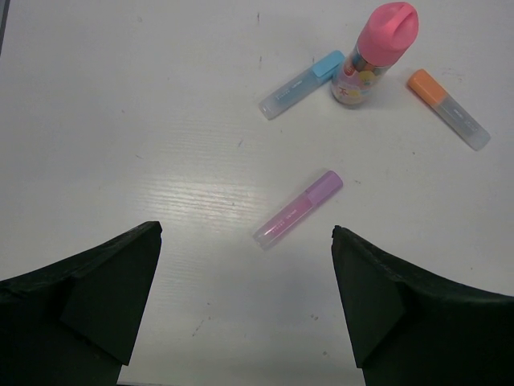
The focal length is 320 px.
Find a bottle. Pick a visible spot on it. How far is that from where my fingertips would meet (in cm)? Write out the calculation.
Where the fingertips would meet: at (244, 231), depth ≈ 14.9 cm
Bottle: at (389, 31), depth ≈ 24.9 cm
Forward = object depth − fingertip depth = 24.9 − 14.9 = 10.0 cm
Right of the fingertips ≈ 11.2 cm
Down from the fingertips ≈ -14.7 cm
Distance = √(forward² + right² + down²) = √(10.0² + 11.2² + (-14.7)²) = 21.0 cm
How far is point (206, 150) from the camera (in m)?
0.362
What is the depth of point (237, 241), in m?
0.353
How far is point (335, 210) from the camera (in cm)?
36.1
